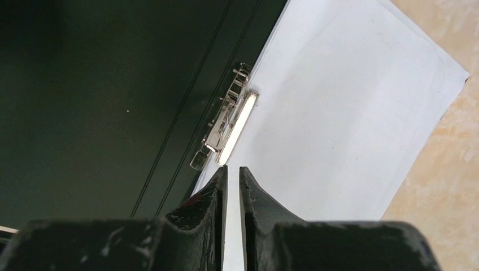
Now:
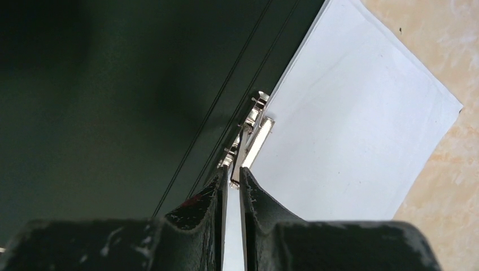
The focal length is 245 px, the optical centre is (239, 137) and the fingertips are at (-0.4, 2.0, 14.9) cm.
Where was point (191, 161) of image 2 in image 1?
[175, 138]
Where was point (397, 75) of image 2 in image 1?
[392, 42]
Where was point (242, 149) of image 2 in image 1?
[226, 124]
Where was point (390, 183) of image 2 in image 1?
[390, 160]
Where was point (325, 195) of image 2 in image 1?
[317, 171]
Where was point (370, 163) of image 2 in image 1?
[367, 138]
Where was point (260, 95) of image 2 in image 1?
[241, 67]
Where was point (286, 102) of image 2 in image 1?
[270, 73]
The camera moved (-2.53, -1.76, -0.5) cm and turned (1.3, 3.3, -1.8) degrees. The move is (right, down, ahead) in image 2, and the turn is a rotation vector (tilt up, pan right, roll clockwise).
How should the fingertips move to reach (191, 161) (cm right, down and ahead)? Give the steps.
Match in image 1: (175, 138)
Lens distortion: small
Without the rotation = (175, 138) rotated by (-1.3, -3.3, 1.8) degrees = (160, 141)
Shift in x = 160 - 191 = -31 px
Pixels from centre = 160 - 239 = -79 px
Depth = (focal length * move right - pixels from centre * move ahead) / shift = (245 * (-2.53) - (-79) * (-0.5)) / (-31) = (-619.85 - 39.5) / (-31) = -659.35 / (-31) = 21.3 cm
Right of the camera = (x - centre x) * depth / focal length = (191 - 239) * 21.3 / 245 = -4.2 cm
Down from the camera = (y - centre y) * depth / focal length = (161 - 137) * 21.3 / 245 = 2.1 cm
Offset = (right, down, depth) - fingertips = (-4.2, 2.1, 21.3) - (-0.4, 2.0, 14.9) = (-3.8, 0.1, 6.4) cm
Is that point where the fingertips would close? no
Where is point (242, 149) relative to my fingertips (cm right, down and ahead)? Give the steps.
Match in image 1: (226, 124)
Lens distortion: small
Without the rotation = (226, 124) rotated by (-1.3, -3.3, 1.8) degrees = (212, 129)
Shift in x = 212 - 242 = -30 px
Pixels from centre = 212 - 239 = -27 px
Depth = (focal length * move right - pixels from centre * move ahead) / shift = (245 * (-2.53) - (-27) * (-0.5)) / (-30) = (-619.85 - 13.5) / (-30) = -633.35 / (-30) = 21.1 cm
Right of the camera = (x - centre x) * depth / focal length = (242 - 239) * 21.1 / 245 = 0.3 cm
Down from the camera = (y - centre y) * depth / focal length = (149 - 137) * 21.1 / 245 = 1.0 cm
Offset = (right, down, depth) - fingertips = (0.3, 1.0, 21.1) - (-0.4, 2.0, 14.9) = (0.7, -1.0, 6.2) cm
Is that point where the fingertips would close? no
